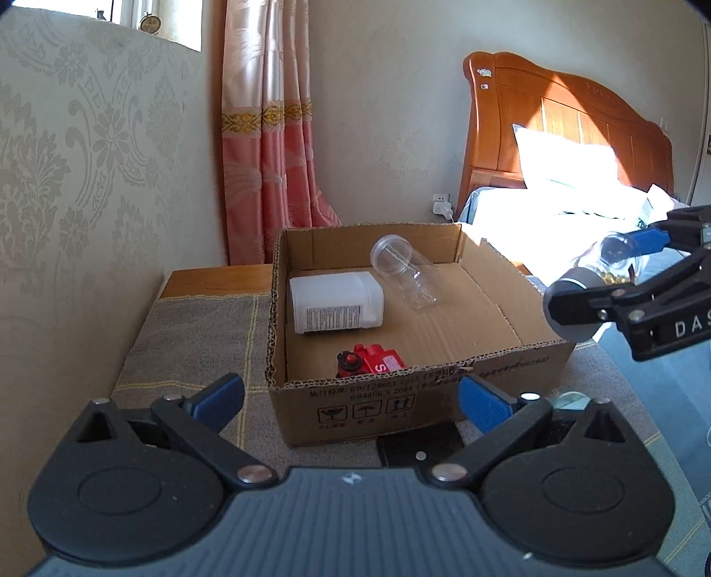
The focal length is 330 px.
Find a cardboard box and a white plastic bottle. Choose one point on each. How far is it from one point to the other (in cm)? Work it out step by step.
Cardboard box: pixel (489, 329), depth ≈ 33.6 cm
White plastic bottle: pixel (337, 301), depth ≈ 29.7 cm
Gap in the image plane ≈ 16.6 cm
Depth gap = 33.6 - 29.7 = 3.9 cm
Distance = sqrt(gap in the image plane^2 + depth gap^2) = sqrt(16.6^2 + 3.9^2) = 17.1 cm
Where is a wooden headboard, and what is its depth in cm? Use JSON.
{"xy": [512, 91], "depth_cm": 109.8}
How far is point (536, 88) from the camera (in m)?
1.100
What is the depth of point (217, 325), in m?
0.341
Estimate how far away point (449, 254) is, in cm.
45.4
